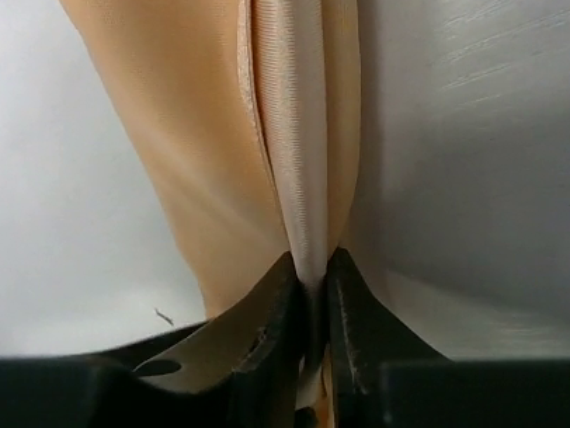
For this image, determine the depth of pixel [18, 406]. 3.4 cm
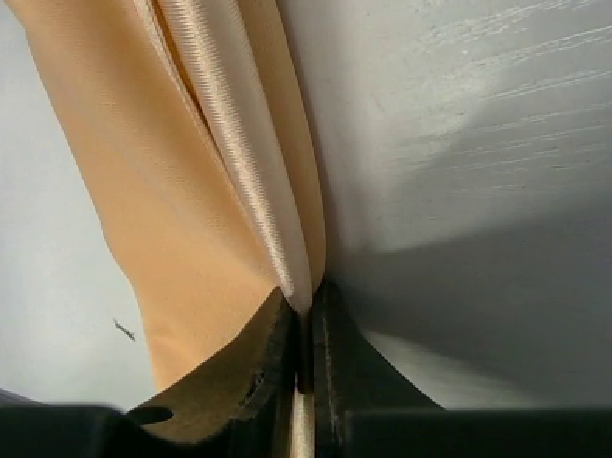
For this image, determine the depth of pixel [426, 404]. 7.9 cm
